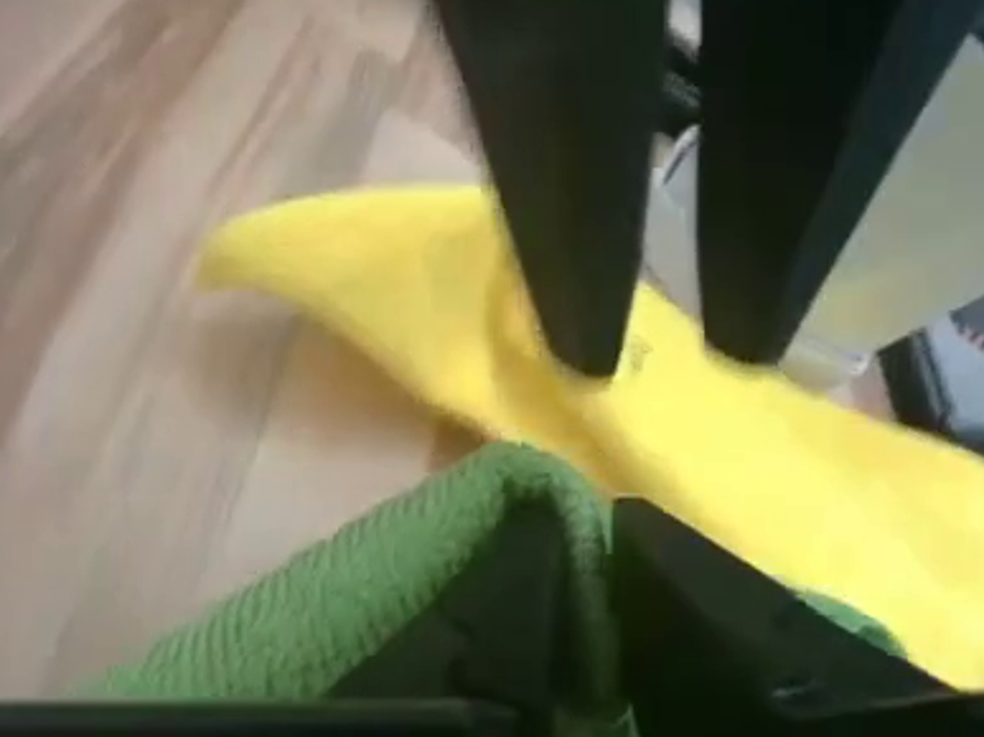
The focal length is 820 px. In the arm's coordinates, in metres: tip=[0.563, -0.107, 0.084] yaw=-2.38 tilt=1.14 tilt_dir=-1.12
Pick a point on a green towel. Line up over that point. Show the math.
Green towel: pixel (497, 481)
Where the gripper would land: (302, 709)
Error right in the image ≈ -0.017 m, ignoring height (the point only appears right of the landing spot because of the viewpoint)
Error up in the image ≈ -0.002 m
Image right, in the arm's axes = (cos(yaw), sin(yaw)) = (cos(-2.38), sin(-2.38)) = (-0.724, -0.690)
Image up, in the arm's axes = (-sin(yaw), cos(yaw)) = (0.690, -0.724)
Move = error right · image right + error up · image up = -0.017 · (-0.724, -0.690) + (-0.002) · (0.690, -0.724) = (0.011, 0.013) m
Target = tip + move = (0.563, -0.107) + (0.011, 0.013) = (0.574, -0.094) m
Length of the move = √(0.011² + 0.013²) = 0.017 m
Lined up before the move (within 0.02 m)? 0.017 < 0.02, so yes
